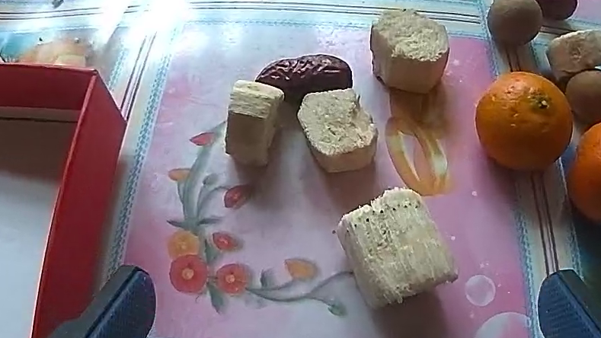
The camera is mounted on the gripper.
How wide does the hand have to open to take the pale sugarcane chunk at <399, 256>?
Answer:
About 2.5 cm.
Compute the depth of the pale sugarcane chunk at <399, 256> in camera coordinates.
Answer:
About 11.4 cm.
